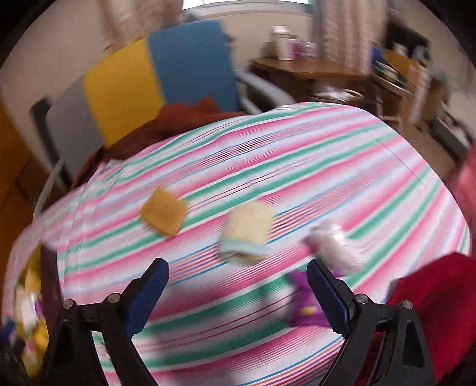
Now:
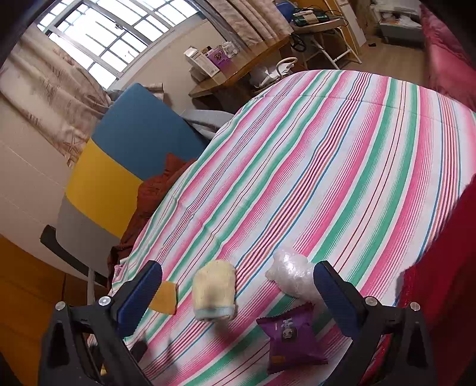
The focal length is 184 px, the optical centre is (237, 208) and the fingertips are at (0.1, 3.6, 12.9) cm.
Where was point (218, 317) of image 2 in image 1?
[247, 254]
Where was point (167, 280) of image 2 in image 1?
[178, 199]
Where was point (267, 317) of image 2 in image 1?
[301, 270]
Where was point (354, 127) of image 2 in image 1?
[392, 175]
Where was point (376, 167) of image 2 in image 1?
[396, 208]
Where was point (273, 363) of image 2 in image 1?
[298, 316]
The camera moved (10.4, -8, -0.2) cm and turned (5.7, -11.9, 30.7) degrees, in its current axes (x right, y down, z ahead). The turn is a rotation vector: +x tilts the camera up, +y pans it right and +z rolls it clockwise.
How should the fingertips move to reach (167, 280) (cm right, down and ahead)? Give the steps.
In image 1: (178, 199)
Lens distortion: too large to triangulate
Estimated depth ≈ 31.0 cm
Right of the camera ≈ -13.1 cm
Down from the camera ≈ 13.5 cm
Offset = (right, down, depth) - fingertips = (-13.1, 13.5, 31.0) - (0.1, 3.6, 12.9) = (-13.2, 9.9, 18.1) cm
Is that point where the fingertips would close? no
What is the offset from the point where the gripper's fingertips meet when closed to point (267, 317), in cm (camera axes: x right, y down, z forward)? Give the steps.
In image 1: (301, 270)
Lens distortion: large, but it mostly cancels out here
With the camera's turn undone = (301, 270) rotated by (-5.7, 11.9, -30.7) degrees = (382, 240)
Parallax in x = 382 - 267 = 115 px
Pixels from centre = 382 - 237 = 145 px
Depth = (focal length × move right - pixels from centre × move ahead) / parallax = (184 × 10.4 - 145 × (-0.2)) / 115 = (1913.6 - (-29)) / 115 = 1942.6 / 115 = 16.9 cm
Right of the camera ≈ 3.2 cm
Down from the camera ≈ 11.6 cm
Offset = (right, down, depth) - fingertips = (3.2, 11.6, 16.9) - (0.1, 3.6, 12.9) = (3.1, 8.0, 4.0) cm
Is that point where the fingertips would close? no
